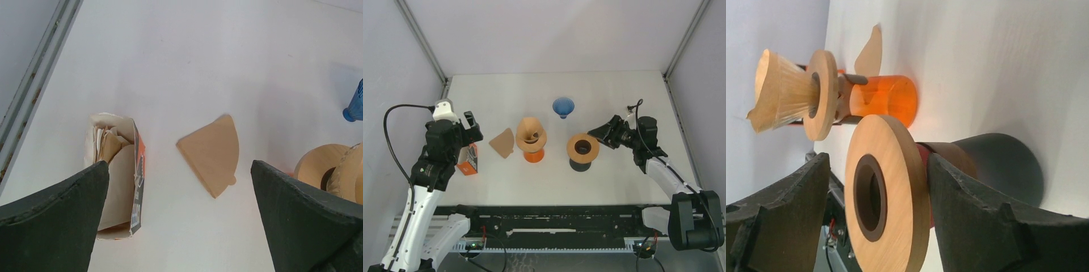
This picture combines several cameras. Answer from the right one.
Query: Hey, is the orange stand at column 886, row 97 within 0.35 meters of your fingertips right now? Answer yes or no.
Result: Yes
